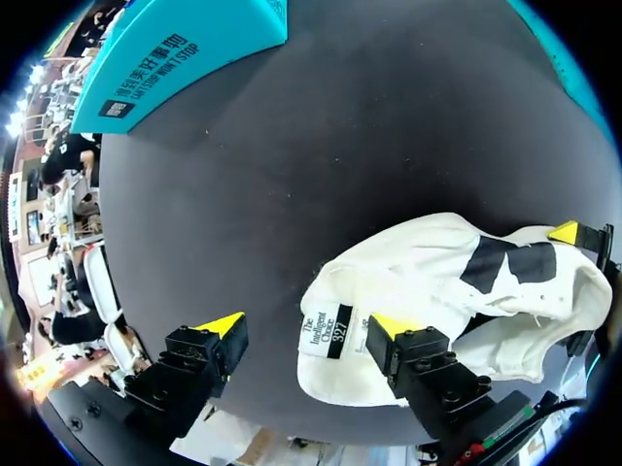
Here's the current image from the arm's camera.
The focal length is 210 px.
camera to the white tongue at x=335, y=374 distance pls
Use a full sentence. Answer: The camera sees the white tongue at x=335, y=374 at a depth of 4.3 in.
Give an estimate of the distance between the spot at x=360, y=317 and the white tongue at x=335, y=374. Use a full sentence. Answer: Measured in 3D, the distance from the spot at x=360, y=317 to the white tongue at x=335, y=374 is 1.6 in.
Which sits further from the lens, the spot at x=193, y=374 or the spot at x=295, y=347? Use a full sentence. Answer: Checking the spot at x=295, y=347 against the spot at x=193, y=374, the farther from the camera turns out to be the spot at x=295, y=347.
